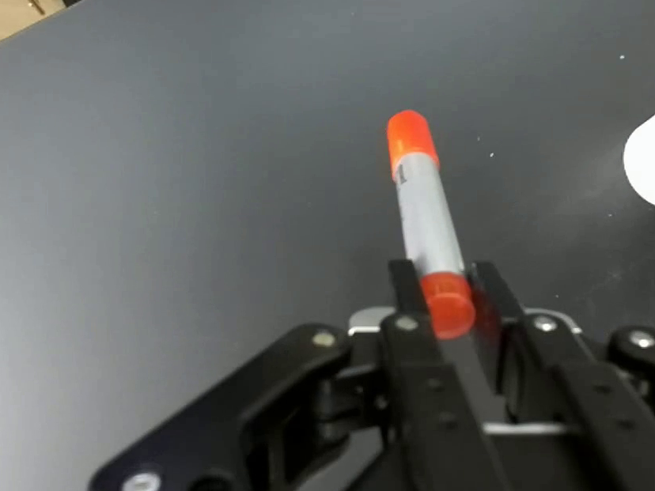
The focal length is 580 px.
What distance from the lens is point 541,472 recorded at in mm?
87

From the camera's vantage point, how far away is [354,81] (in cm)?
35.8

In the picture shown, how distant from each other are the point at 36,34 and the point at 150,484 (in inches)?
12.97

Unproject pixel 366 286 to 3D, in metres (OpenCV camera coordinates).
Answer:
(0.023, 0.024, 0.338)

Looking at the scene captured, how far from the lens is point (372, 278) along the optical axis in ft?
1.113

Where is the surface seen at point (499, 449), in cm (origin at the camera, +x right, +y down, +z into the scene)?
(2.7, 3.2, 9.2)

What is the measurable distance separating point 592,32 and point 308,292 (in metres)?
0.260

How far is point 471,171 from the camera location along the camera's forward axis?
0.358 m

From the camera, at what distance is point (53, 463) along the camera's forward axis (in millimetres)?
303

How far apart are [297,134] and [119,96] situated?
10.4 cm

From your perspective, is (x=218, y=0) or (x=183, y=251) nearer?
(x=183, y=251)

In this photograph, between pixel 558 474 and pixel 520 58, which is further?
pixel 520 58

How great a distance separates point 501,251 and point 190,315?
7.37 inches

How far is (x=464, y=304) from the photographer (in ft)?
0.521

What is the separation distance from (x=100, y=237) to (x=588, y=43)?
13.13 inches

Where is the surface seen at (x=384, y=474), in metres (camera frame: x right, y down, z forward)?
(0.009, 0.034, 0.088)

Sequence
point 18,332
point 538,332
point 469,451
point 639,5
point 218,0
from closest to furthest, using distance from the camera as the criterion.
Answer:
point 469,451, point 538,332, point 18,332, point 218,0, point 639,5

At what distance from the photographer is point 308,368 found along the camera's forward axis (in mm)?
111

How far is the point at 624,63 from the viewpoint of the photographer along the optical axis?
0.384 meters

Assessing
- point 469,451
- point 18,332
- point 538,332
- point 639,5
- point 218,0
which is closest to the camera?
point 469,451

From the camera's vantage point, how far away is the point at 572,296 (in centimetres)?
35.3

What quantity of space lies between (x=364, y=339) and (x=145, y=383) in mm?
218

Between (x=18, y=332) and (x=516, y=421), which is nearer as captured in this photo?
(x=516, y=421)
